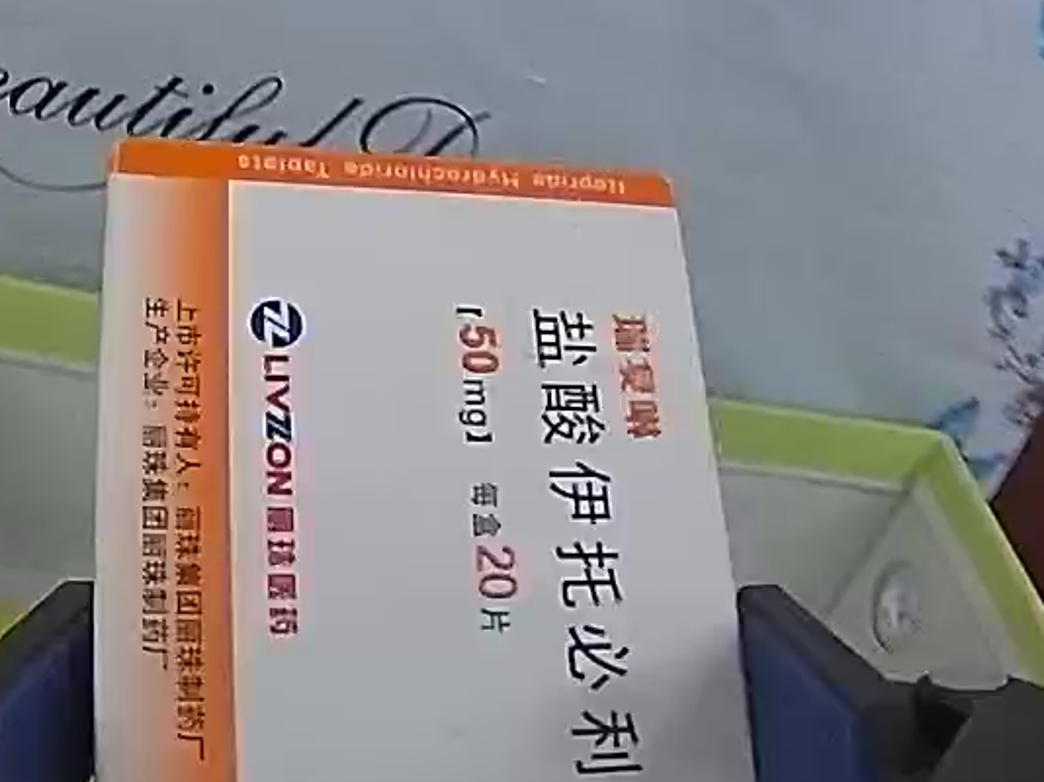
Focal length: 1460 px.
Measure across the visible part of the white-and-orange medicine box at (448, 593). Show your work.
True size: about 6.0 cm
Opposite edges: (96, 593), (732, 593)
Size in the image = 732 - 96 = 636 px
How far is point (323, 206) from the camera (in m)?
0.150
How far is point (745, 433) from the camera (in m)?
0.363
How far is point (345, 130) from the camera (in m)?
0.326
